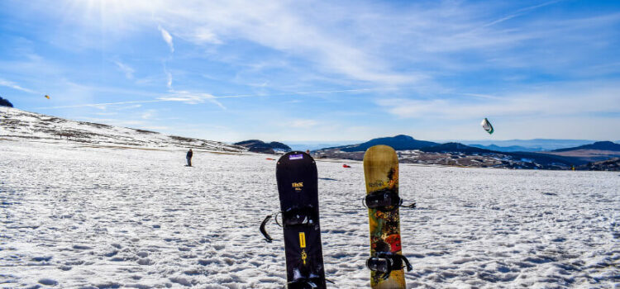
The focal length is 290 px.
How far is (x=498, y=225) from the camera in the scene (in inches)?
340

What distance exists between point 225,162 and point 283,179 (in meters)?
34.9

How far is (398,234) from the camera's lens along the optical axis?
4.76 metres

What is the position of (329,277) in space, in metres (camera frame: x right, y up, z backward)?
(0.33, -2.30, -5.02)

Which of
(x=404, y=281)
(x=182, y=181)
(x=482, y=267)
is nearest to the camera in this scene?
(x=404, y=281)

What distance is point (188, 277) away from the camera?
473 cm

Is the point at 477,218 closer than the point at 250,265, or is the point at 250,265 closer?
the point at 250,265

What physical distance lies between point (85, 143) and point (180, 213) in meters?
66.2

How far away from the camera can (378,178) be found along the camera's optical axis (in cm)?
485

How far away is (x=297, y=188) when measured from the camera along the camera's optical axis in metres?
4.64

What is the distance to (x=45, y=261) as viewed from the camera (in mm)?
4914

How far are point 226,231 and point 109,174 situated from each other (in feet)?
46.0

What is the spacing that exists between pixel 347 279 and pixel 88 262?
14.6 feet

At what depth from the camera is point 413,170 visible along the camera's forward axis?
35250mm

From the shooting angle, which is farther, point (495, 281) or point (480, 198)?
point (480, 198)

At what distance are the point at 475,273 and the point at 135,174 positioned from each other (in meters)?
19.2

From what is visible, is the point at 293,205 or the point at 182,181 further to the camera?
the point at 182,181

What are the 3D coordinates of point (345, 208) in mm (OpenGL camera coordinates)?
(1331, -2372, -10789)

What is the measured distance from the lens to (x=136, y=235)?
6.64 metres

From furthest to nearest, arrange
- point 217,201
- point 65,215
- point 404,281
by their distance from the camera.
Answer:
1. point 217,201
2. point 65,215
3. point 404,281

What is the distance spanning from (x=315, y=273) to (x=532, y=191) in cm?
1761

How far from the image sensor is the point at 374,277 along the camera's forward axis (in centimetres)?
465

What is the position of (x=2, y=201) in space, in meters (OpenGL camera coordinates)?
(-9.28, -1.73, -8.78)
